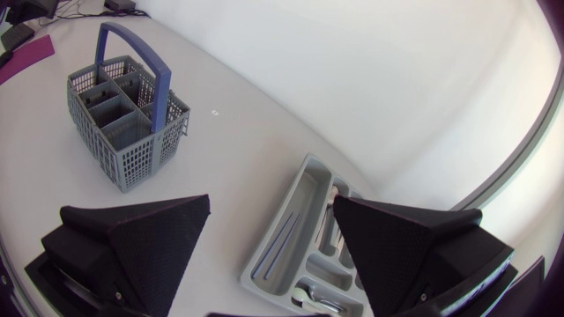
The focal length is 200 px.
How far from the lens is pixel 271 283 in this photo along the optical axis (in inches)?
11.58

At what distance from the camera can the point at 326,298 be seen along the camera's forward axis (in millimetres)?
307

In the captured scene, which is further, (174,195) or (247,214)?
(247,214)

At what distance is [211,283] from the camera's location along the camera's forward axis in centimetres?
24.9

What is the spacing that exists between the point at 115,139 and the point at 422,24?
0.823m

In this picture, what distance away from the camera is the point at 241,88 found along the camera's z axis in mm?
672

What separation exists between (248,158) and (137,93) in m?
0.291

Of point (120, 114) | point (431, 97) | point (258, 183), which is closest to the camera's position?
point (120, 114)

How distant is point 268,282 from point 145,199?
0.253 m

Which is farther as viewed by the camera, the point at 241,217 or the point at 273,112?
the point at 273,112

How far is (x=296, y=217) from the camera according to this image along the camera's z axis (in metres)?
0.423

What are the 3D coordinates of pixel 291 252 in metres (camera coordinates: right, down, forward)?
(0.034, 0.205, 0.357)

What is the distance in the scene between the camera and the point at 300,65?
2.117 feet

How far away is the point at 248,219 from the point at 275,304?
0.169m

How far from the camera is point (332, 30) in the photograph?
0.545 m

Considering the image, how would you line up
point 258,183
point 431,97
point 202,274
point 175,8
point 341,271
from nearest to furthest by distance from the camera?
point 202,274 < point 341,271 < point 258,183 < point 431,97 < point 175,8

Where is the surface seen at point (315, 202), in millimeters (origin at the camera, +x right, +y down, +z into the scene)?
(100, 128, 459)

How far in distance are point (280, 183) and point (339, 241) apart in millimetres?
206

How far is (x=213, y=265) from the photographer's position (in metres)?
0.271

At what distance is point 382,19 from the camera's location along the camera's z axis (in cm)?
46.2

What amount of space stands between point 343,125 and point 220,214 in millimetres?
534

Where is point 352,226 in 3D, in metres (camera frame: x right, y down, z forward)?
(0.036, 0.036, 0.082)

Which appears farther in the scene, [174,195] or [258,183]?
[258,183]
